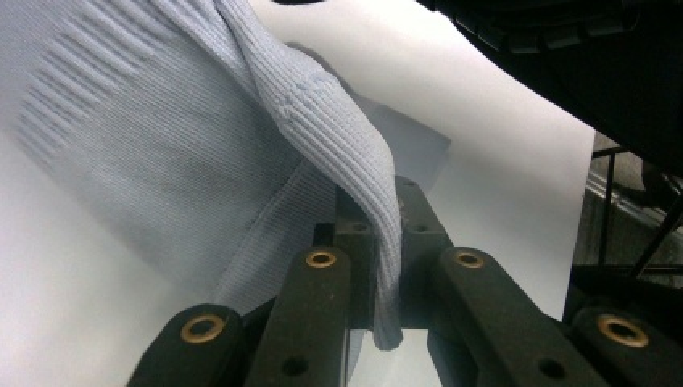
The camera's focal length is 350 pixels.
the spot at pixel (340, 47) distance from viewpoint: 293 millimetres.
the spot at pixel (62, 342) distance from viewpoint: 154 millimetres.
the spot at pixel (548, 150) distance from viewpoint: 275 millimetres.
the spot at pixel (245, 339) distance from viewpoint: 61 millimetres.
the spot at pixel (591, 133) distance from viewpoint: 295 millimetres.
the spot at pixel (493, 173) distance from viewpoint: 252 millimetres.
